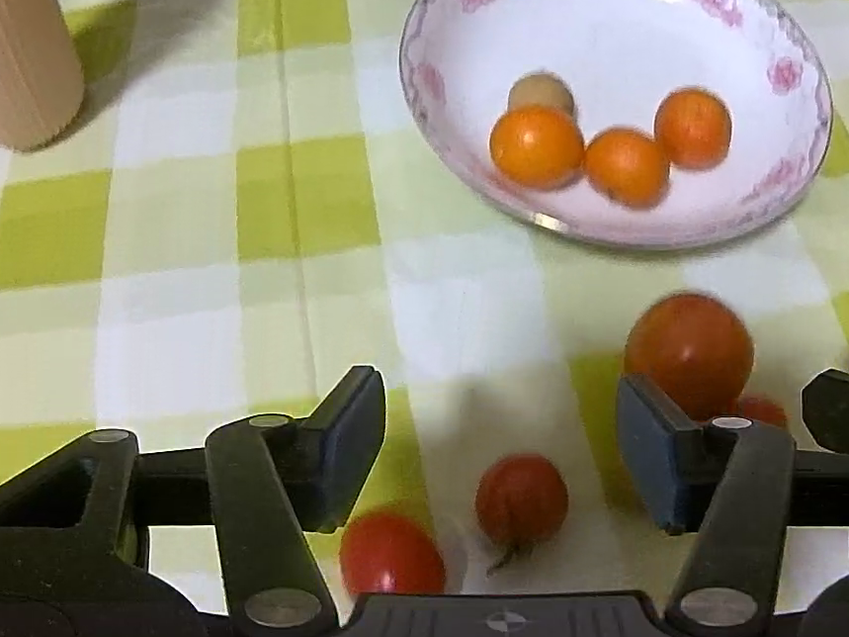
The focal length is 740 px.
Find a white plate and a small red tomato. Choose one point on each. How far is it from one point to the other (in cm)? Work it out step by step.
White plate: pixel (631, 16), depth ≈ 35.3 cm
Small red tomato: pixel (388, 556), depth ≈ 19.2 cm
Difference in the image plane ≈ 21.7 cm
Depth difference = 35.3 − 19.2 = 16.1 cm
Total distance = √(difference in the image plane² + depth difference²) = √(21.7² + 16.1²) = 27.0 cm
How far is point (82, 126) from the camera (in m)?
0.298
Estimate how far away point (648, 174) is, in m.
0.271
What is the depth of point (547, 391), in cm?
25.3
